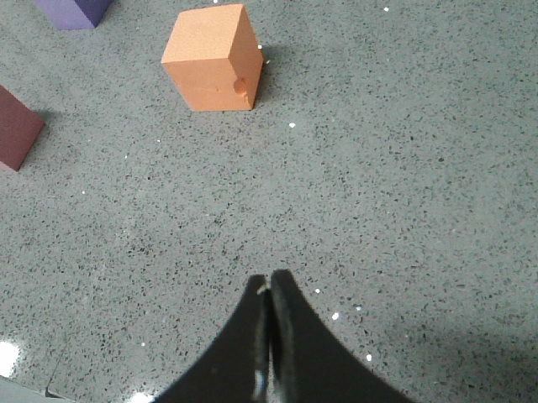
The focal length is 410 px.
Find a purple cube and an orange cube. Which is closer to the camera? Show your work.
Purple cube: pixel (68, 14), depth ≈ 49.7 cm
Orange cube: pixel (212, 58), depth ≈ 32.1 cm
Depths: 32.1 < 49.7
Answer: orange cube
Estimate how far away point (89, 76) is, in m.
0.46
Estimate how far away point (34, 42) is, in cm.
52.9
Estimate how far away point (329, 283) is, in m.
0.27
